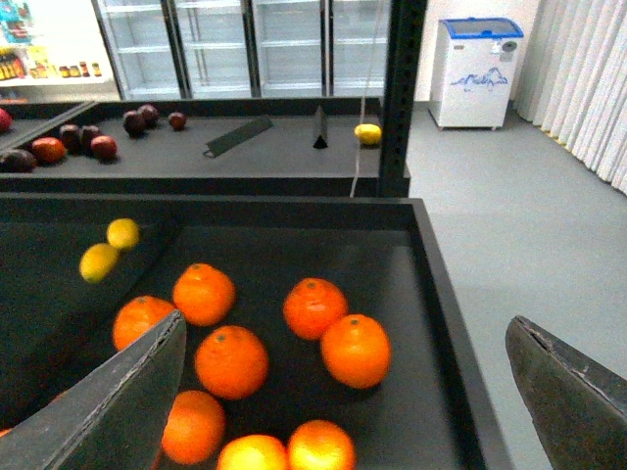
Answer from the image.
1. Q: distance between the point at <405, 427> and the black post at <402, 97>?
About 61.9 cm.
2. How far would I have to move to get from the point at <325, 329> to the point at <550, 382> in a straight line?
About 49.1 cm.
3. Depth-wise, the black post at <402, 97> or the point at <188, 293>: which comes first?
The point at <188, 293>.
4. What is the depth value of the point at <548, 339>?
About 8.7 cm.
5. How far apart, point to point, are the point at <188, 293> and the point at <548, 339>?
About 58.9 cm.
